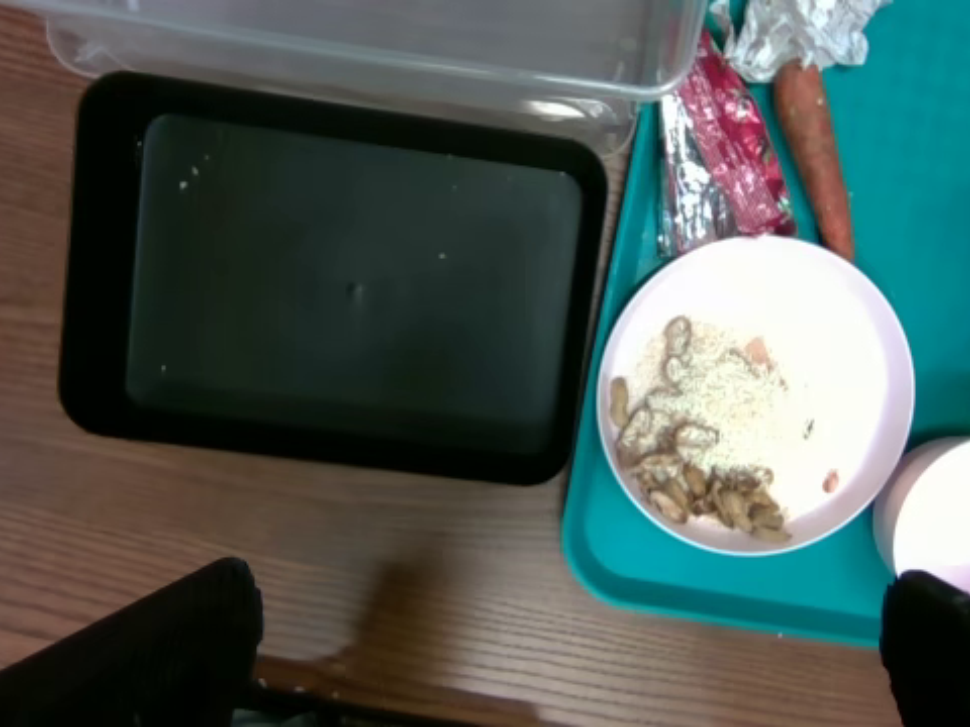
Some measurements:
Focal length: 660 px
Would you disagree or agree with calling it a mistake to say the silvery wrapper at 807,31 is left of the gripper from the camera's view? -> agree
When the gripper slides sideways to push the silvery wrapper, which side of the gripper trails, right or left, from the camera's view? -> left
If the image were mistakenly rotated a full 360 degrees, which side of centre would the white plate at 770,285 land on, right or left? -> right
